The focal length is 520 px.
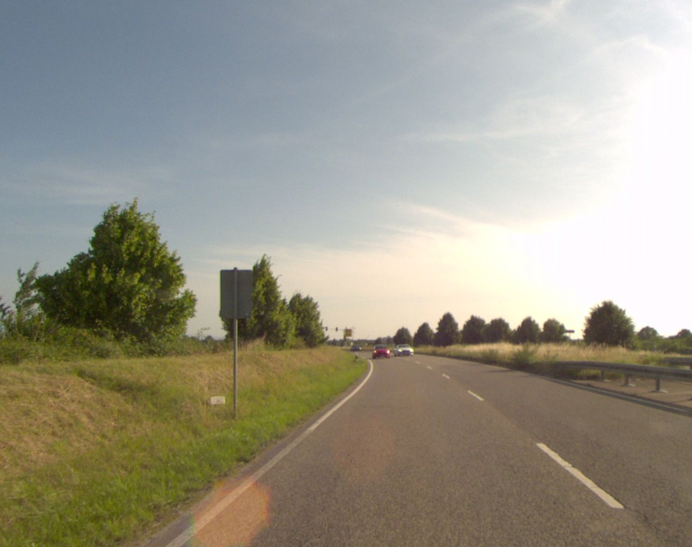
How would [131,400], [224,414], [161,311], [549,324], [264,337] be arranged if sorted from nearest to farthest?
1. [131,400]
2. [224,414]
3. [161,311]
4. [264,337]
5. [549,324]

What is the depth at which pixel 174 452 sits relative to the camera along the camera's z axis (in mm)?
7663

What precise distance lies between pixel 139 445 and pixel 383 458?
3.40 m

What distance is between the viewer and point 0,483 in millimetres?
5705

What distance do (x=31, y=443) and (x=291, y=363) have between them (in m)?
13.8

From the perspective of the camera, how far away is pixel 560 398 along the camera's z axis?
13.6 metres

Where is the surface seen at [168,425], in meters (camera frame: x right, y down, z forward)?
(-2.93, 2.60, 9.13)

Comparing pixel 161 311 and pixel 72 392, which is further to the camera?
pixel 161 311

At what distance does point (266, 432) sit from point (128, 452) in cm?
251

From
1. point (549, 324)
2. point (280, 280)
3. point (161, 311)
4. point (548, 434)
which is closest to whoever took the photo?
point (548, 434)

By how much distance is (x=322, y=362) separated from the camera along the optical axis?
1052 inches

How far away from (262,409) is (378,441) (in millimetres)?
3780

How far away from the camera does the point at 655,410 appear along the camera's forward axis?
10.5 m

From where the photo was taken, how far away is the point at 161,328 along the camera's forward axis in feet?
52.4

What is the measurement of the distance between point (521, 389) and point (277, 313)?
60.7ft

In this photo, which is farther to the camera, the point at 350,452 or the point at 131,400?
the point at 131,400

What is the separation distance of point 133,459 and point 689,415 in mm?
10231

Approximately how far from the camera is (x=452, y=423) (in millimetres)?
10153

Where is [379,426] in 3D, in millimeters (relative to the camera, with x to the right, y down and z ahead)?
(706, 3047, 10133)

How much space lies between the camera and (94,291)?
15.1 m

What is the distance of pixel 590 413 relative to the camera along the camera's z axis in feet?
34.4

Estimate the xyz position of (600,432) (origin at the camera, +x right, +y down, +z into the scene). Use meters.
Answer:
(4.51, 2.77, 8.45)

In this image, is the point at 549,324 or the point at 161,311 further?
the point at 549,324
